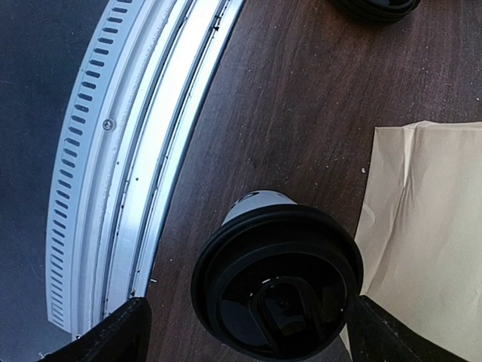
**Question:** move needed by the fingertips to reach the takeout coffee at (277, 279), gripper frame
Measure in centimeters. Format: JSON Count right and down and forward as positive.
**Answer:** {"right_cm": 1.2, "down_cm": -0.9, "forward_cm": 1.3}

